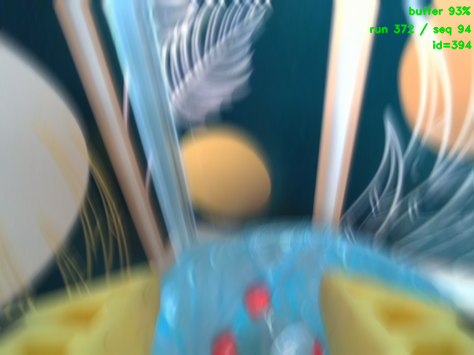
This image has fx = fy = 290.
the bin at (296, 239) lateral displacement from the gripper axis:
right 0.06 meters
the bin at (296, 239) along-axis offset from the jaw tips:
0.18 meters
